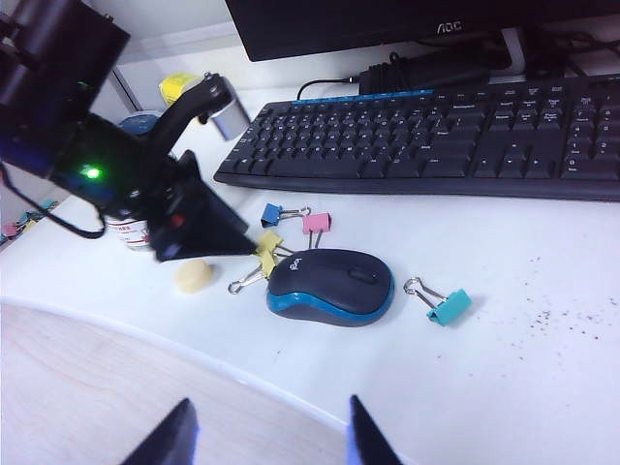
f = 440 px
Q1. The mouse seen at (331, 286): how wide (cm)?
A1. Roughly 5.4 cm

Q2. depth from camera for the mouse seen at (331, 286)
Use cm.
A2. Roughly 30.5 cm

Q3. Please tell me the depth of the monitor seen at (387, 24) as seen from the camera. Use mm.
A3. Roughly 453 mm

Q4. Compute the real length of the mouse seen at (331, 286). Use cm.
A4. Roughly 9.5 cm

